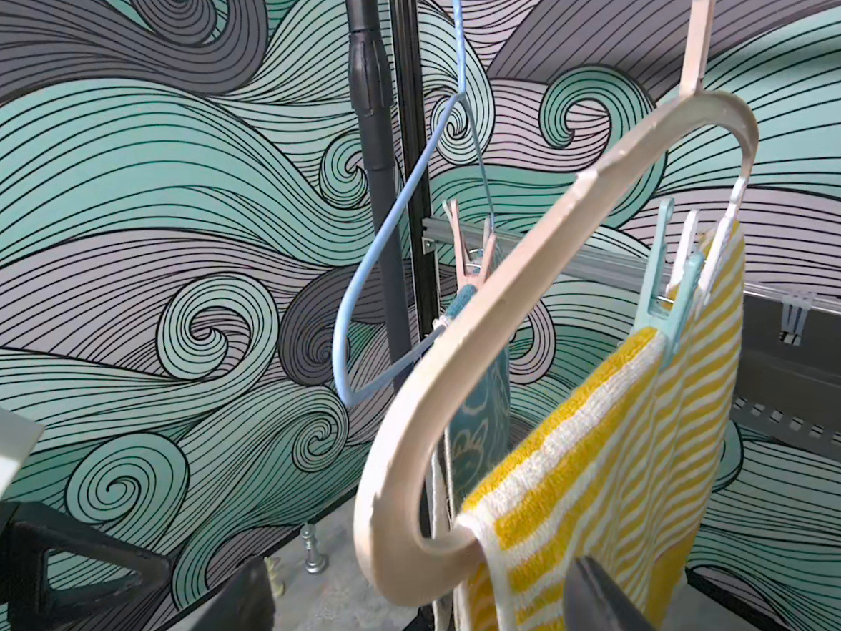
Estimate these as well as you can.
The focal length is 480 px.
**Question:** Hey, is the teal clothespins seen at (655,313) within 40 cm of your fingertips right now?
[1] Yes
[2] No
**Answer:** 1

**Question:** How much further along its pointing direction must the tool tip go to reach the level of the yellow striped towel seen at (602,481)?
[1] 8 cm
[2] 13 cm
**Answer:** 1

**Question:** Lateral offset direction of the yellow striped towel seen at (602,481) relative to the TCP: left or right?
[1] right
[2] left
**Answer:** 1

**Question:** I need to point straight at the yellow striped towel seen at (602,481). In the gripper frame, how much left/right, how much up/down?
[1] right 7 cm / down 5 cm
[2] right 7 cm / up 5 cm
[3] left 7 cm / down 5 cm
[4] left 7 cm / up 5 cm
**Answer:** 1

